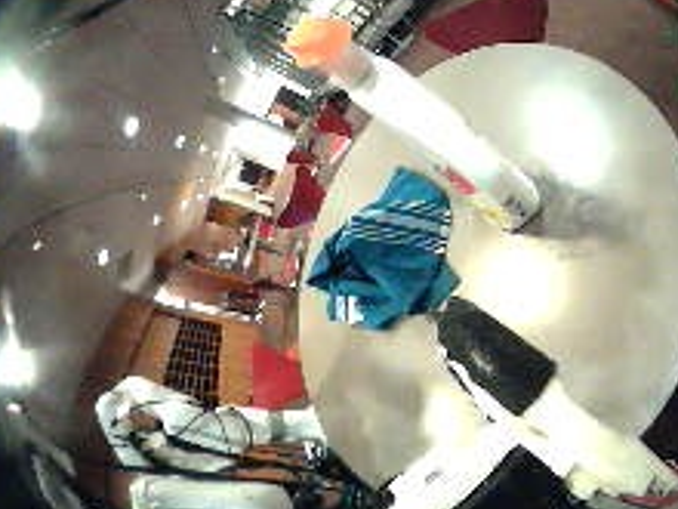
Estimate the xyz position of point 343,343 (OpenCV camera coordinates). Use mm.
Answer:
(5, 195, 491)

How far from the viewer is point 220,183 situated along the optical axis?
5.172 metres

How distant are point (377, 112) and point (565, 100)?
0.923ft

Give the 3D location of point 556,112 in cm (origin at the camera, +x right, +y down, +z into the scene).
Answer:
(26.8, -19.9, 18.9)

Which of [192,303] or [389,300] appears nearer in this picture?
[389,300]

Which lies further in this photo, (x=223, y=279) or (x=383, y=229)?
(x=223, y=279)

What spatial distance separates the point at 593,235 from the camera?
137 millimetres

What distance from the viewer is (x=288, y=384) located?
1.271m

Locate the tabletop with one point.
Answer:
(633, 291)

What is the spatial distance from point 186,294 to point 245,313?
1.250 meters

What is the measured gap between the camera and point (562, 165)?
178 millimetres

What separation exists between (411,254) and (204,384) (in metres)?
3.757

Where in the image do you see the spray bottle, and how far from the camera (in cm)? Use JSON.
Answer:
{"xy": [426, 121], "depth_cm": 14.4}

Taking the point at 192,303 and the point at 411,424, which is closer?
the point at 411,424

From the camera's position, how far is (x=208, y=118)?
156.59 inches

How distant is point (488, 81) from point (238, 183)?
227.88 inches

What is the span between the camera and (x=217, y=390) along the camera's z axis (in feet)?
9.444

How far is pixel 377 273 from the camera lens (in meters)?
0.352

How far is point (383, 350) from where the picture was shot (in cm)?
37.1

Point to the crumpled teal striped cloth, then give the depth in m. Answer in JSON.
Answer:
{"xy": [377, 266], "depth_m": 0.356}
